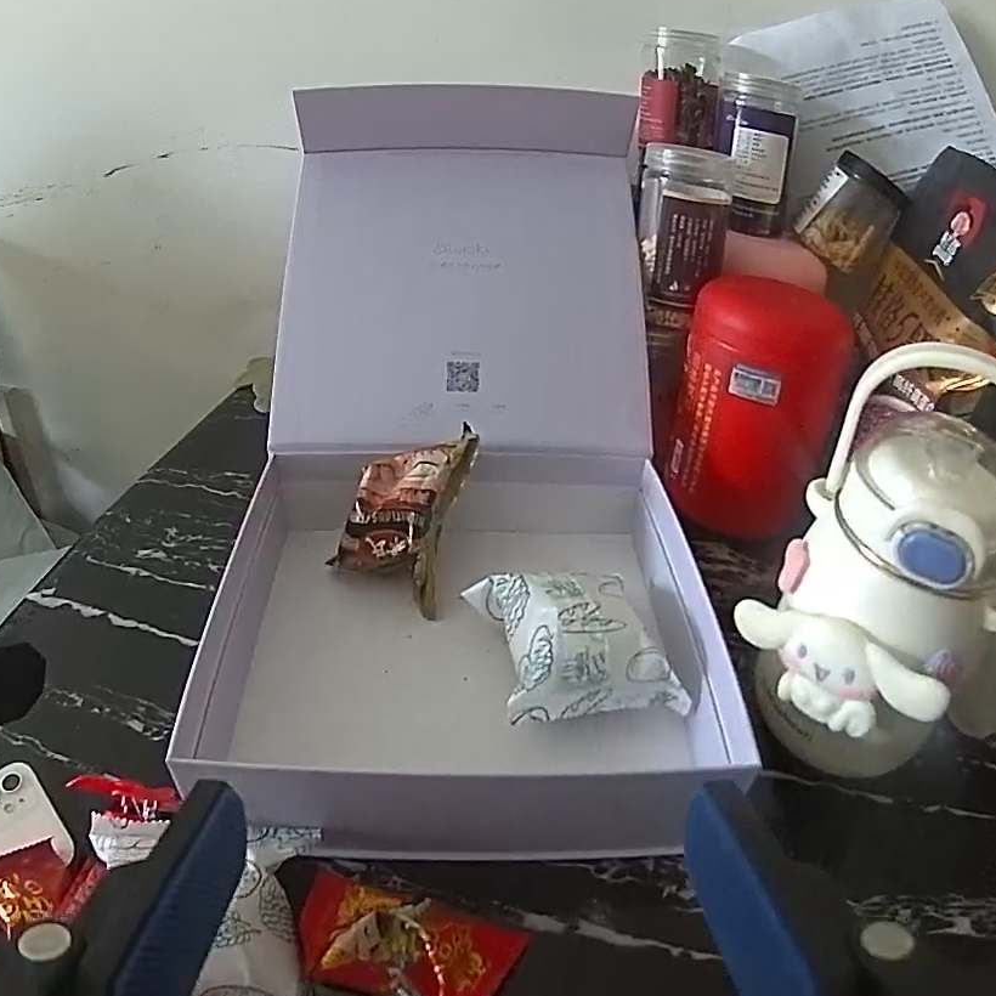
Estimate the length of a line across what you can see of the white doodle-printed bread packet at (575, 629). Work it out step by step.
Physical size ≈ 6.7 cm
Endpoints: (573, 573), (580, 715)
Size in the image = √((580 - 573)² + (715 - 573)²) = 142 px
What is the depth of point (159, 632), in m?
0.386
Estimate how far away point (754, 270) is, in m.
0.438
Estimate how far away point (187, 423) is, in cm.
81.3
